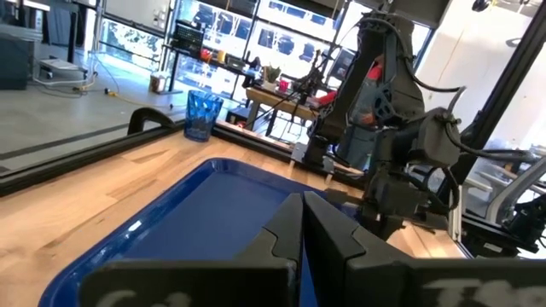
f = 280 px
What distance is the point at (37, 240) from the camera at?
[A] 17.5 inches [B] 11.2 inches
B

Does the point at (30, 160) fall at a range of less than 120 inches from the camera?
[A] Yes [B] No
A

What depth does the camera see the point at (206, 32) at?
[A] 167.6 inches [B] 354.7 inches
A

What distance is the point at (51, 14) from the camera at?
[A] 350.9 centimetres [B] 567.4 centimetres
A

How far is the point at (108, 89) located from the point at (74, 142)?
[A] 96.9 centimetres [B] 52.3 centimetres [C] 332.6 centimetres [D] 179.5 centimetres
D

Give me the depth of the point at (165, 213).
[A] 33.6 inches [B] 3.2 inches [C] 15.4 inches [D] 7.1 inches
C

